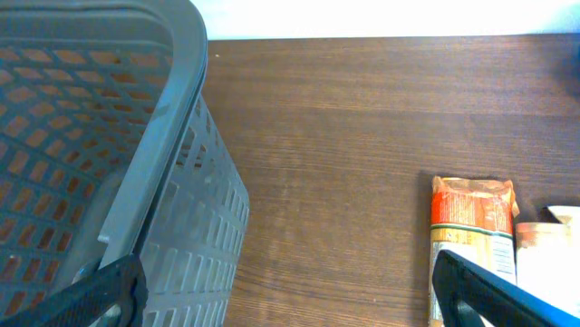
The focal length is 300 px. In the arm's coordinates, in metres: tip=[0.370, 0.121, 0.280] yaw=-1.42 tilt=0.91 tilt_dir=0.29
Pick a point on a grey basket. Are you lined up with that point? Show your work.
Grey basket: pixel (77, 205)
Where the gripper would land if lowered straight down: (330, 293)
Error right in the image ≈ -0.342 m
Error up in the image ≈ 0.108 m
Image right, in the arm's axes = (cos(yaw), sin(yaw)) = (cos(-1.42), sin(-1.42)) = (0.150, -0.989)
Image up, in the arm's axes = (-sin(yaw), cos(yaw)) = (0.989, 0.150)
Move = error right * image right + error up * image up = -0.342 * (0.150, -0.989) + 0.108 * (0.989, 0.150) = (0.056, 0.354) m
Target = tip + move = (0.370, 0.121) + (0.056, 0.354) = (0.426, 0.475) m
Length of the move = sqrt(0.056^2 + 0.354^2) = 0.358 m
Lined up (within 0.02 m)? 0.358 >= 0.02, so no
